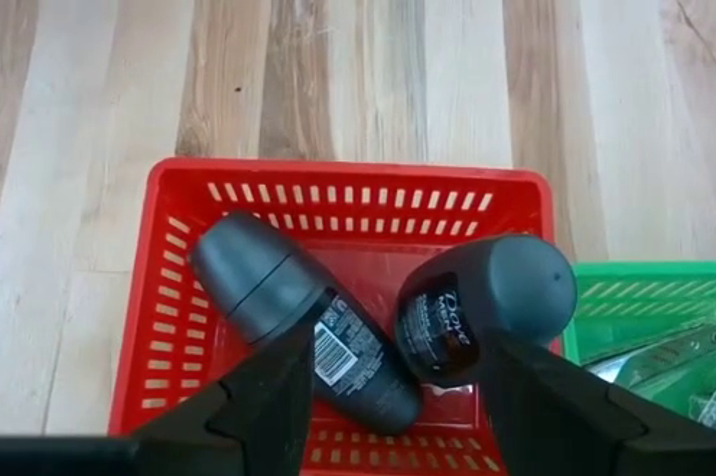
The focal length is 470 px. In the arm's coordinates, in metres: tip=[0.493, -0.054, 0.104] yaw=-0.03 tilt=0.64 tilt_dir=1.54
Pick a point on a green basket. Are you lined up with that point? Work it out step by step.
Green basket: at (643, 297)
Going straight down, the gripper lands at: (379, 364)
Offset right in the image ≈ 0.107 m
Offset up in the image ≈ 0.025 m
Image right, in the arm's axes = (cos(yaw), sin(yaw)) = (cos(-0.03), sin(-0.03)) = (1.000, -0.030)
Image up, in the arm's axes = (-sin(yaw), cos(yaw)) = (0.030, 1.000)
Move = offset right × image right + offset up × image up = 0.107 × (1.000, -0.030) + 0.025 × (0.030, 1.000) = (0.108, 0.022) m
New position = tip + move = (0.493, -0.054) + (0.108, 0.022) = (0.601, -0.032) m
Length of the move = √(0.108² + 0.022²) = 0.110 m
Lined up (within 0.02 m)? 0.110 ≥ 0.02, so no
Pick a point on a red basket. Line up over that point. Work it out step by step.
Red basket: at (373, 215)
Going straight down, the gripper lands at: (379, 364)
Offset right in the image ≈ -0.002 m
Offset up in the image ≈ 0.065 m
Image right, in the arm's axes = (cos(yaw), sin(yaw)) = (cos(-0.03), sin(-0.03)) = (1.000, -0.030)
Image up, in the arm's axes = (-sin(yaw), cos(yaw)) = (0.030, 1.000)
Move = offset right × image right + offset up × image up = -0.002 × (1.000, -0.030) + 0.065 × (0.030, 1.000) = (0.000, 0.065) m
New position = tip + move = (0.493, -0.054) + (0.000, 0.065) = (0.493, 0.011) m
Length of the move = √(0.000² + 0.065²) = 0.065 m
Lined up before moving (within 0.02 m)? 0.065 ≥ 0.02, so no
